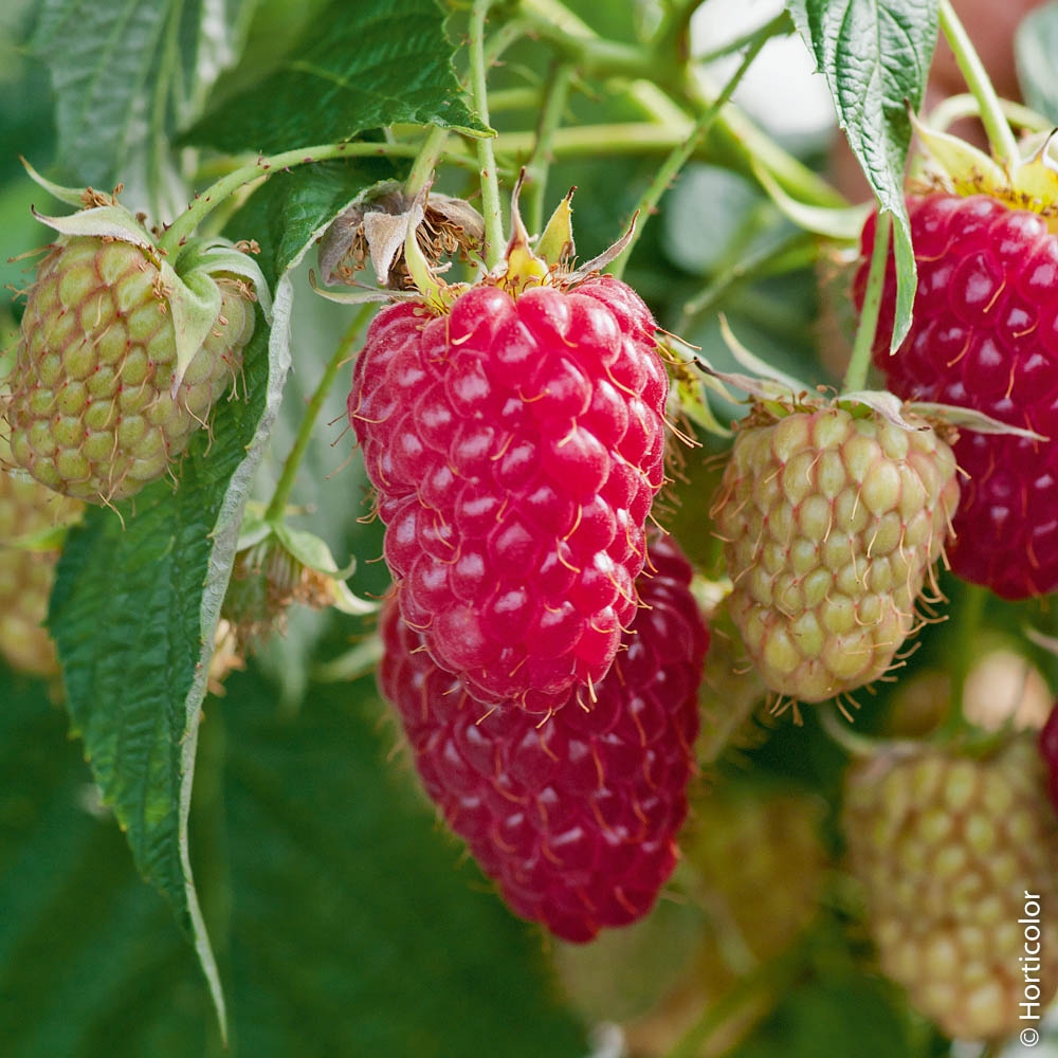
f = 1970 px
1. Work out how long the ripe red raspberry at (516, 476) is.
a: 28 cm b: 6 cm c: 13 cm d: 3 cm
d: 3 cm
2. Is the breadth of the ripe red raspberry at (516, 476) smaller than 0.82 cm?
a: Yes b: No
b: No
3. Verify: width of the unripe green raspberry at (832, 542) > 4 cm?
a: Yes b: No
b: No
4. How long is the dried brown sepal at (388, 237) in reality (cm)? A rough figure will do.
1 cm
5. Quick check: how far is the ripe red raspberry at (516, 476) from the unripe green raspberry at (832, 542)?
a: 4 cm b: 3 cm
b: 3 cm
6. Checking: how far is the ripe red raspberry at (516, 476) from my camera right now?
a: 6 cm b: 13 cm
b: 13 cm
